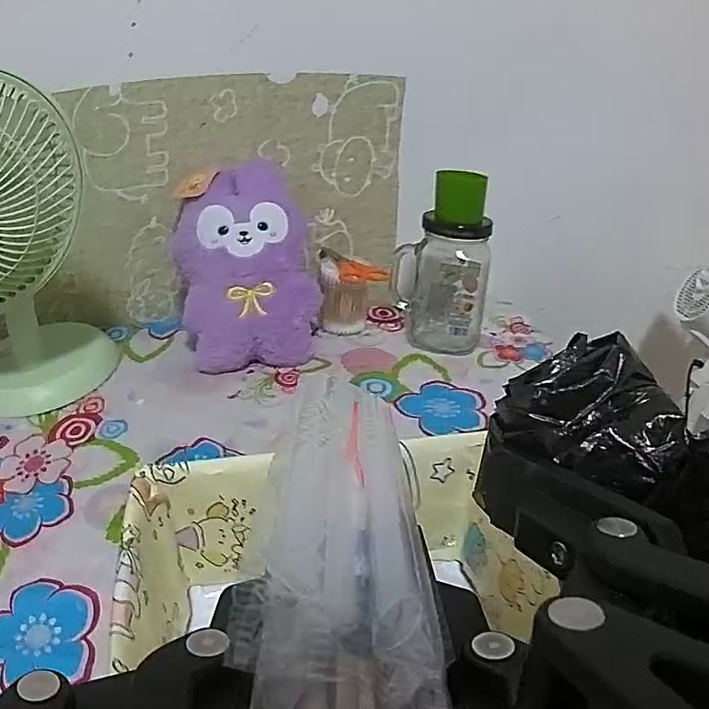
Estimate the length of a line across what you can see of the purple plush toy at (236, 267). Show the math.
Real size ~ 12.3 cm
Edges: (183, 276), (305, 256)
Apparent size = sqrt((305 - 183)**2 + (276 - 256)**2) = 124 px
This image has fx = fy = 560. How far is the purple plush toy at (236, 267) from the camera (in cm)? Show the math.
Depth = focal length * real size / apparent size = 560 * 12.3 / 124 = 55.5 cm
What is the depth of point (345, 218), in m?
0.625
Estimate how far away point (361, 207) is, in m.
0.622
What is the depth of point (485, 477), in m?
0.124
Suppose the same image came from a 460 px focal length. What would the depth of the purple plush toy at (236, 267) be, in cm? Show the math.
Depth = focal length * real size / apparent size = 460 * 12.3 / 124 = 45.6 cm
